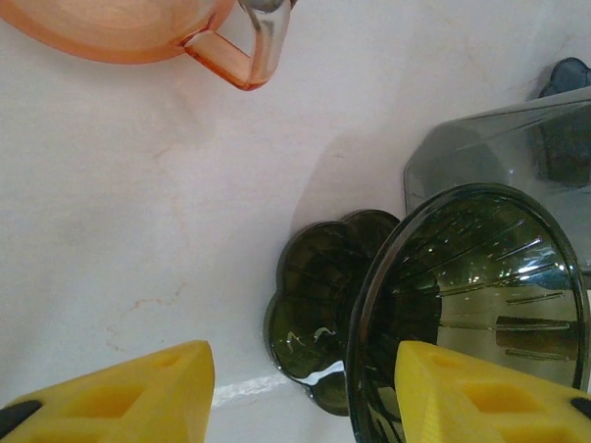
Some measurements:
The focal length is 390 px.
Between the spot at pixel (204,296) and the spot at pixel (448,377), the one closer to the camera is the spot at pixel (448,377).
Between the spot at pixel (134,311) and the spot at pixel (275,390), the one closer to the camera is the spot at pixel (134,311).
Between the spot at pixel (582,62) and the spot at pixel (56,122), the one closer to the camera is the spot at pixel (56,122).
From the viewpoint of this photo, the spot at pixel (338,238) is 0.179m away.
